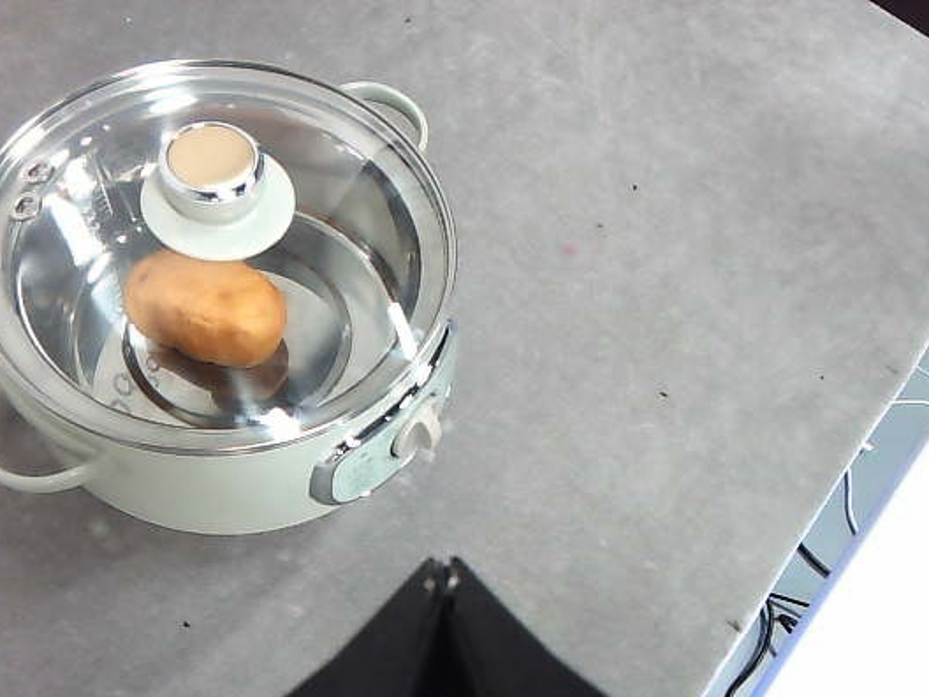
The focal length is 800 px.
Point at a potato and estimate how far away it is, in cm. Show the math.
Pixel: (220, 312)
Edges: (124, 296), (286, 321)
Size in the image = √((286 − 124)² + (321 − 296)²) = 164 px
Physical size ≈ 8.9 cm
Depth = focal length × physical size / size in the image = 800 × 8.9 / 164 = 43.4 cm
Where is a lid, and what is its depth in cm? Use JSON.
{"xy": [201, 159], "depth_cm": 35.9}
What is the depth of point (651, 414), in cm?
55.6
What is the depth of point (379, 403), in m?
0.386
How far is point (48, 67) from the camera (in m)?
0.611
